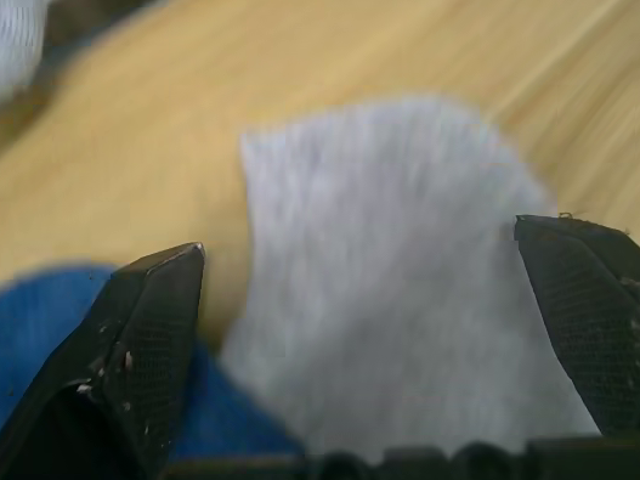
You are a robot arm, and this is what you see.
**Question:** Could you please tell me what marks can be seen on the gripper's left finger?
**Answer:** The dark left finger has small pale scuffs and chips, mostly along its edges.

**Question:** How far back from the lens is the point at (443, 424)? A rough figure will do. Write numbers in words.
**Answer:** ten centimetres

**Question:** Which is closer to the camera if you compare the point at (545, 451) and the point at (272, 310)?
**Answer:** the point at (545, 451)

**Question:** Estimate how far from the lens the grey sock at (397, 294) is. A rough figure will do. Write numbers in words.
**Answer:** eleven centimetres

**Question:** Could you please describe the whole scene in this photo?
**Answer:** The slightly blurry photo looks down past two dark gripper fingers at pieces of fabric on a light wooden surface. A grey piece of fabric lies between the fingers, with a blue one at the lower left. Part of another pale, ribbed item shows in the top left corner.

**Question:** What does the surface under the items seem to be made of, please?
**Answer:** It seems to be made of wood, or something with a wood-like finish.

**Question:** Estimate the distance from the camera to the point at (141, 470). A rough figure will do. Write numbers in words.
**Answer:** seven centimetres

